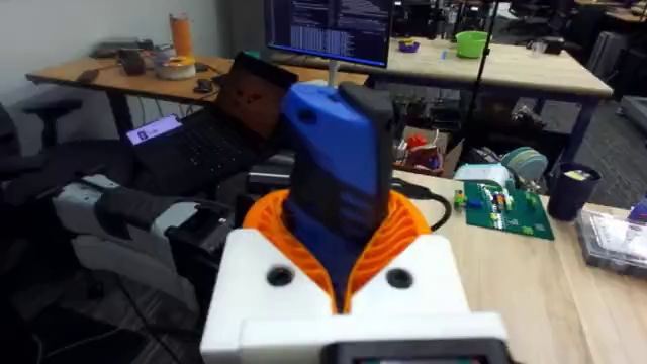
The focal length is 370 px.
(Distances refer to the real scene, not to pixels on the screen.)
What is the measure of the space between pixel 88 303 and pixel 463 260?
146.5cm

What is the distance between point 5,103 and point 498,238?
6.323 feet

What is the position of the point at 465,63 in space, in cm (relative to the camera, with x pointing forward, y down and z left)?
(218.6, -67.2, -81.2)

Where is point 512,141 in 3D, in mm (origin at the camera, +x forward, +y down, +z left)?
(2260, -218, -1124)

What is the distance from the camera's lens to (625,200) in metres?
2.393

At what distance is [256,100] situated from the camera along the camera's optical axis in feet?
3.094

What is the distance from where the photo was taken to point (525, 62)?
89.53 inches

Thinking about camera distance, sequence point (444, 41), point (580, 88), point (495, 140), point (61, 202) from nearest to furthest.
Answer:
point (61, 202)
point (580, 88)
point (495, 140)
point (444, 41)

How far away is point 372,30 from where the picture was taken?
133.7 centimetres

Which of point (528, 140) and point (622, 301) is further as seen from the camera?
point (528, 140)

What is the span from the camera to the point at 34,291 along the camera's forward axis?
1496 mm

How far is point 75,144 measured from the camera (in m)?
1.613

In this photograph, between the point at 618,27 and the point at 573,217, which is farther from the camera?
the point at 618,27

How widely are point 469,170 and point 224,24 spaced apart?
2.597 m

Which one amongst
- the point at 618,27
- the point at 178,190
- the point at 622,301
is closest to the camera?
the point at 622,301

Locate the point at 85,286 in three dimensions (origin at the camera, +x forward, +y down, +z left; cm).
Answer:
(153.2, 45.7, 100.7)

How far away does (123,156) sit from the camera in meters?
1.571

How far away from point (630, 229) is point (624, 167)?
8.716 feet

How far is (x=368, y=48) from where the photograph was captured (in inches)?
53.98

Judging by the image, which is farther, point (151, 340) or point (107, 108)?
point (107, 108)

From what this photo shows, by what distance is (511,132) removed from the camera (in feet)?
7.594

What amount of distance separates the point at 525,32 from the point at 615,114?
7.379 ft

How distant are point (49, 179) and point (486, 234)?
1.502 m
